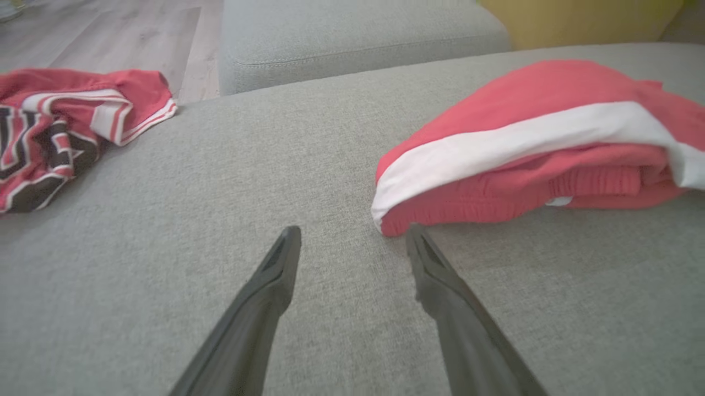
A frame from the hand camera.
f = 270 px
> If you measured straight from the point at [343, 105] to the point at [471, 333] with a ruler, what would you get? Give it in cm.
about 22.9 cm
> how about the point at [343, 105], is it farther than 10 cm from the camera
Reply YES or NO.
YES
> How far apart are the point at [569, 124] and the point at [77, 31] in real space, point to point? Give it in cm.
about 256.0 cm
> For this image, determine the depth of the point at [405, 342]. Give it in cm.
about 12.4 cm
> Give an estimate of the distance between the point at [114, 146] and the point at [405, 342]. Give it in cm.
about 28.3 cm
